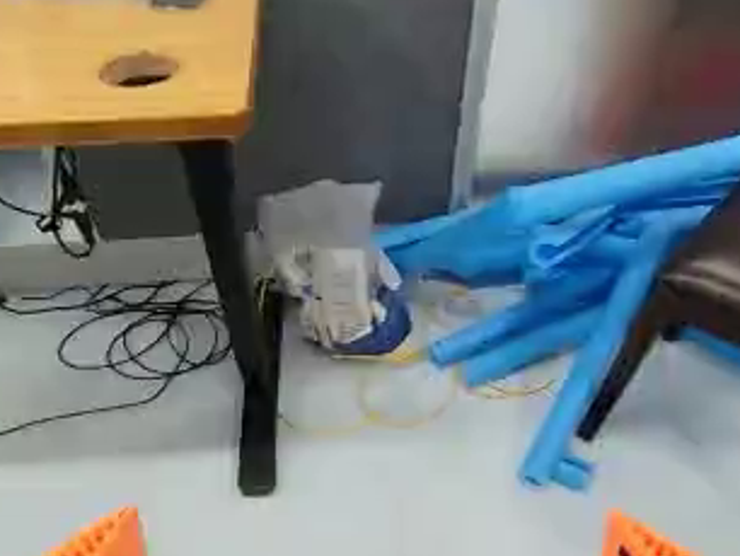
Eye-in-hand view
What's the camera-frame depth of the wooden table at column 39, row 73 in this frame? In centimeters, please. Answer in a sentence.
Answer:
Looking through the camera, the wooden table at column 39, row 73 is about 63 centimeters away.
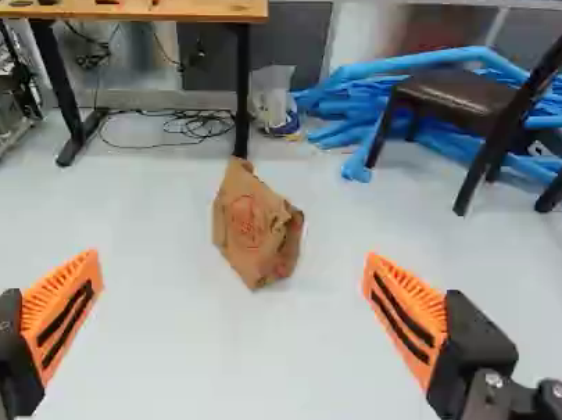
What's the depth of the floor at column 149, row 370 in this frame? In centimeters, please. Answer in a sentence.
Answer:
Looking through the camera, the floor at column 149, row 370 is about 92 centimeters away.
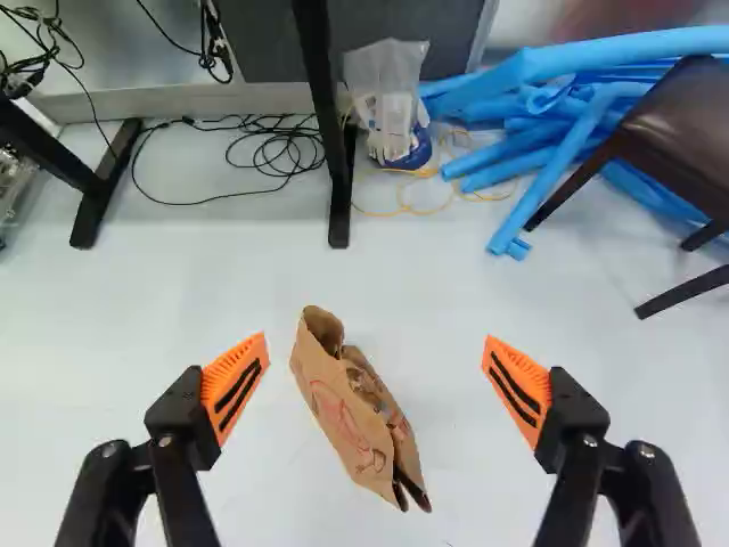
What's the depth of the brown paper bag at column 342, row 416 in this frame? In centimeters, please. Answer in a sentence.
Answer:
Looking through the camera, the brown paper bag at column 342, row 416 is about 54 centimeters away.
